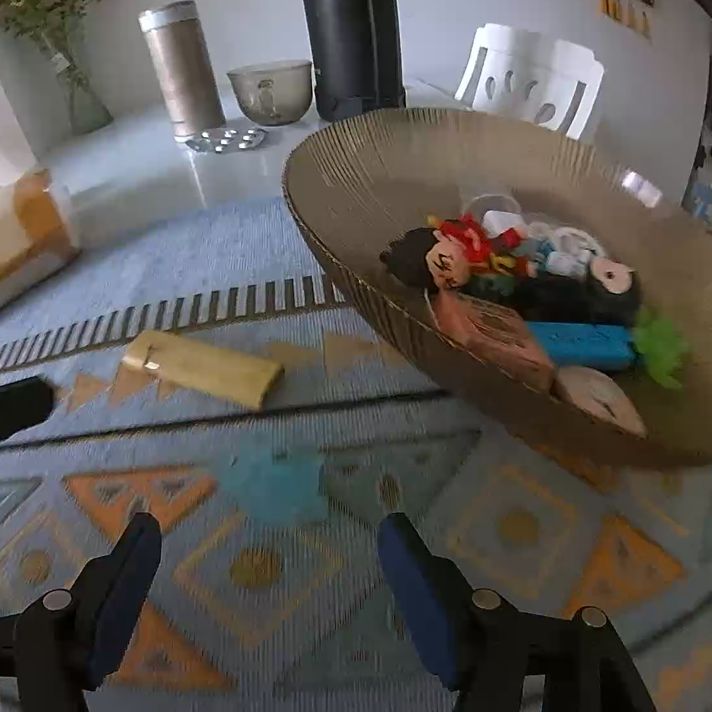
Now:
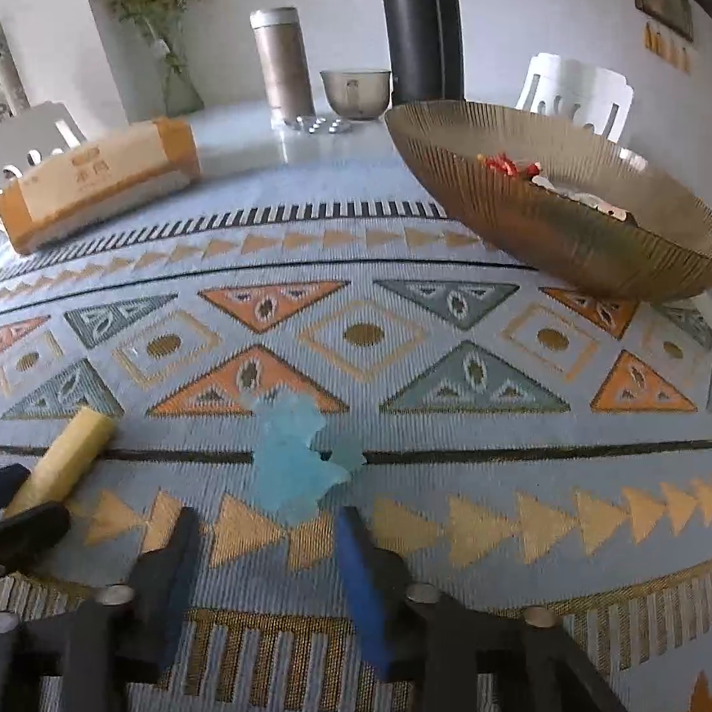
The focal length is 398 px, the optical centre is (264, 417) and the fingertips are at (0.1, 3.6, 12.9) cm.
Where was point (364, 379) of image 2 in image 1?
[255, 643]
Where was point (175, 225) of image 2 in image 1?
[44, 339]
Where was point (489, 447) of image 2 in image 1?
out of view
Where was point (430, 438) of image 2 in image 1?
out of view
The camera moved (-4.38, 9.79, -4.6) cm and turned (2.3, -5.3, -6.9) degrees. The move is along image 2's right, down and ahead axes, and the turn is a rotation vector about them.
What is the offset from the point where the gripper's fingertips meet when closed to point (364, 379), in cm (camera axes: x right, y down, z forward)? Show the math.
Match in image 1: (255, 643)
Lens distortion: too large to triangulate
Estimated depth ≈ 16.3 cm
Right of the camera = (x - centre x) · depth / focal length = (364 - 264) · 16.3 / 398 = 4.1 cm
Down from the camera = (y - centre y) · depth / focal length = (379 - 417) · 16.3 / 398 = -1.6 cm
From the fingertips = (right, down, depth) - fingertips = (4.1, -1.6, 16.3) - (0.1, 3.6, 12.9) = (4.0, -5.2, 3.4) cm
Between the fingers? no
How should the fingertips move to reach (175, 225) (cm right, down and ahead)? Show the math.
Match in image 1: (44, 339)
Lens distortion: too large to triangulate
Estimated depth ≈ 28.8 cm
Right of the camera ≈ -7.2 cm
Down from the camera ≈ -15.5 cm
From the fingertips = (right, down, depth) - fingertips = (-7.2, -15.5, 28.8) - (0.1, 3.6, 12.9) = (-7.3, -19.1, 15.9) cm
Between the fingers? no
